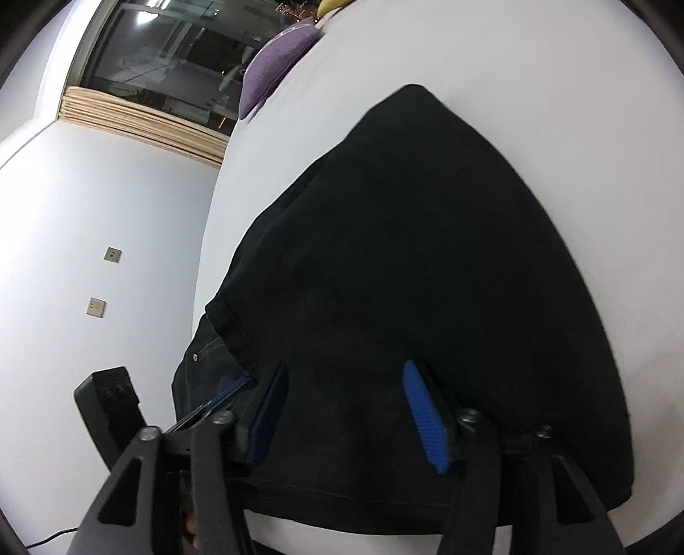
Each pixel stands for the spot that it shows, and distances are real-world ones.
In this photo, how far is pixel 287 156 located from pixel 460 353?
339 mm

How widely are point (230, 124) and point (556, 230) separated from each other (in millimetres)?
3226

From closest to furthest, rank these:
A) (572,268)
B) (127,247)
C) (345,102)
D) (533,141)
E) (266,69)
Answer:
(572,268) → (533,141) → (345,102) → (266,69) → (127,247)

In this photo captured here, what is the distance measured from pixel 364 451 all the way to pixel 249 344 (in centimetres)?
11.5

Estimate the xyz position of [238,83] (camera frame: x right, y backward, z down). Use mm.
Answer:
(-1202, -2374, -2282)

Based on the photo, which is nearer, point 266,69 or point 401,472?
point 401,472

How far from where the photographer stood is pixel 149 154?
1.78 metres

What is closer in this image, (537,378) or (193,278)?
(537,378)

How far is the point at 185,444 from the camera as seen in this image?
0.06 metres

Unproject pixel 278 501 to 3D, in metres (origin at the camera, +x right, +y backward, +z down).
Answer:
(-0.043, -0.129, 0.147)

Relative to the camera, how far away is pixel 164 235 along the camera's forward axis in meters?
1.49

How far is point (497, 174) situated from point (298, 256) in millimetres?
118

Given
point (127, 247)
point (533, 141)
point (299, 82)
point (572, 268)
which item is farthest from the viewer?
point (127, 247)

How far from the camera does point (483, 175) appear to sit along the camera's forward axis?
9.4 centimetres

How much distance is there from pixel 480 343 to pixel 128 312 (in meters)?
1.51

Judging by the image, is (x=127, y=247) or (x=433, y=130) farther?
(x=127, y=247)

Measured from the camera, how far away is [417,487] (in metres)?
0.09

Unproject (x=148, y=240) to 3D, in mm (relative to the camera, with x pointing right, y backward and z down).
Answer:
(-1215, -1373, -250)

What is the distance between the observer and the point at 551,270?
8.1cm

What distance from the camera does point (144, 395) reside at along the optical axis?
0.90 m

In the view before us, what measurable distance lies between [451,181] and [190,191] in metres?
2.30

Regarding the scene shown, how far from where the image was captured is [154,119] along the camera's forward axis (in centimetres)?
168.7

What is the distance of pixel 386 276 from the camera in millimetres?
127
